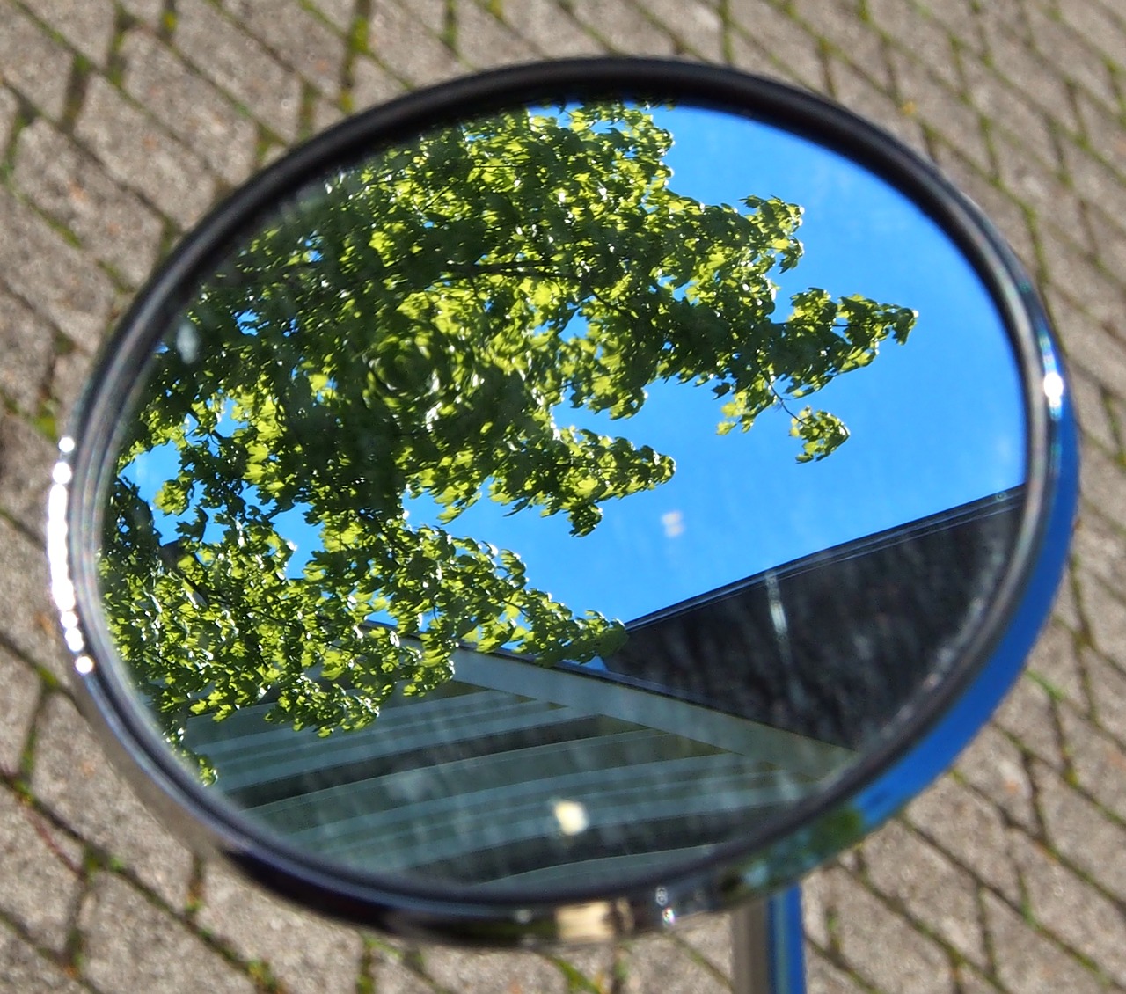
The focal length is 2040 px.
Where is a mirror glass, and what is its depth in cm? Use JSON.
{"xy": [558, 493], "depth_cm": 24.4}
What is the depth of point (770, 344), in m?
0.25
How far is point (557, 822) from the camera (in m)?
0.23
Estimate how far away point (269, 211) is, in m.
0.26
